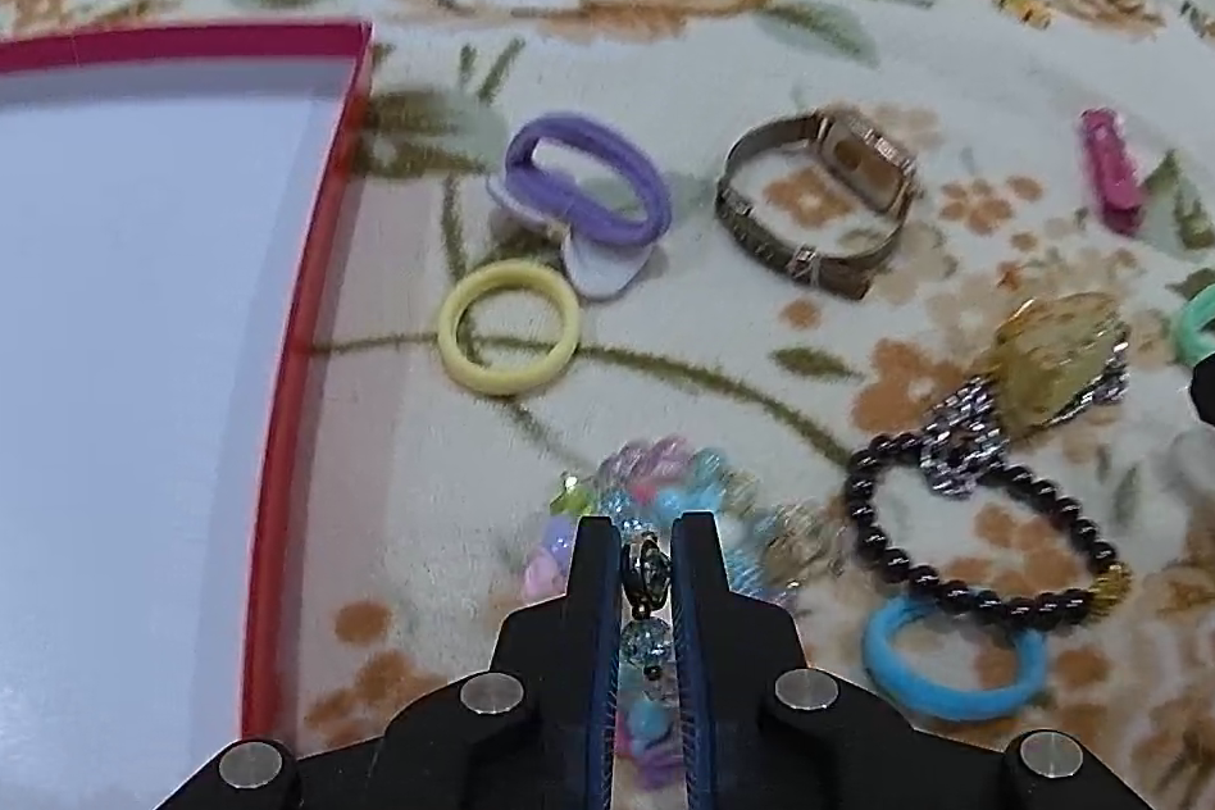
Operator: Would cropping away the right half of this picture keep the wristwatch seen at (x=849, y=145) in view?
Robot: no
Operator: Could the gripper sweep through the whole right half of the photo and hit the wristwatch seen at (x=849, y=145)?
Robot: yes
